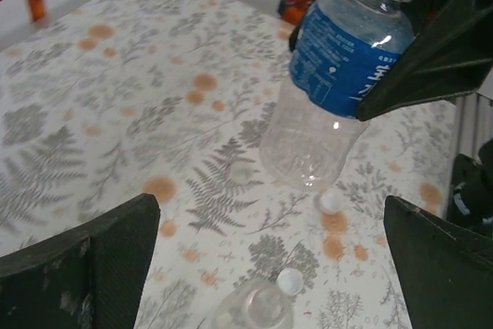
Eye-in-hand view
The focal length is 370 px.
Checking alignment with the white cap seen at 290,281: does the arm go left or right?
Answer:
That's right.
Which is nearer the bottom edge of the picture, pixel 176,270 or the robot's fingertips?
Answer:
Pixel 176,270 is nearer the bottom of the picture than the robot's fingertips.
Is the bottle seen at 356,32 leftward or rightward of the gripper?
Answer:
Right, that's it.
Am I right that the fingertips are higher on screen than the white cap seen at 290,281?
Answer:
Yes.
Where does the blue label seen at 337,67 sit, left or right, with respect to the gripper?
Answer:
Right, no doubt.
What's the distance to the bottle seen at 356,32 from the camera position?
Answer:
It's 7.3in away.
